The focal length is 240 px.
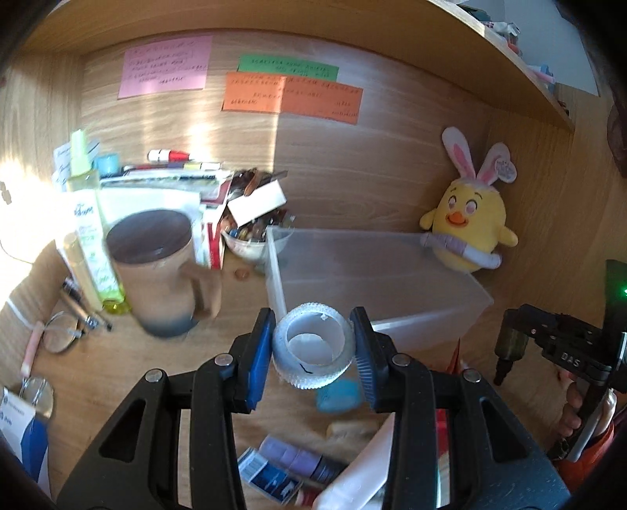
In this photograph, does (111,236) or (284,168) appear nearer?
(111,236)

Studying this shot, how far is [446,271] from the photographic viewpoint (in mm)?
320

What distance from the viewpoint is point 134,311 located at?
0.633 ft

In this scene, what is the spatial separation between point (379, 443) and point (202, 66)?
0.47 metres

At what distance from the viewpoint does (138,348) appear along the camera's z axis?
0.20 m

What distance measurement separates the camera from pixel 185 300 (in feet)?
0.67

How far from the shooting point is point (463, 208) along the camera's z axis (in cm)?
36.2

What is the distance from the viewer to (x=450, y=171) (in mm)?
430

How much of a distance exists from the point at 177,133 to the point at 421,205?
0.48 metres

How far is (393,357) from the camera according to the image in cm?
7.7

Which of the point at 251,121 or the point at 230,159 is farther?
the point at 230,159

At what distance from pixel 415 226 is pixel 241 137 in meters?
0.39

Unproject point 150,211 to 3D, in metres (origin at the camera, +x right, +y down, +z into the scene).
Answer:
(-0.170, -0.044, 0.208)

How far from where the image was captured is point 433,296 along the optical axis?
1.123ft

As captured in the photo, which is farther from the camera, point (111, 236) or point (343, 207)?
point (343, 207)

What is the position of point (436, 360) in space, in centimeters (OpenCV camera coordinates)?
(15.0, 13.0, 24.4)

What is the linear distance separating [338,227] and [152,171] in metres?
0.33

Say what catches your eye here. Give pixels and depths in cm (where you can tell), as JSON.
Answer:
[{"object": "brown lidded mug", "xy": [160, 275], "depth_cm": 17.4}, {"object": "yellow plush chick", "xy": [466, 224], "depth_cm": 35.6}, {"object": "yellow-green spray bottle", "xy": [92, 235]}, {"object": "clear plastic bin", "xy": [376, 275]}]
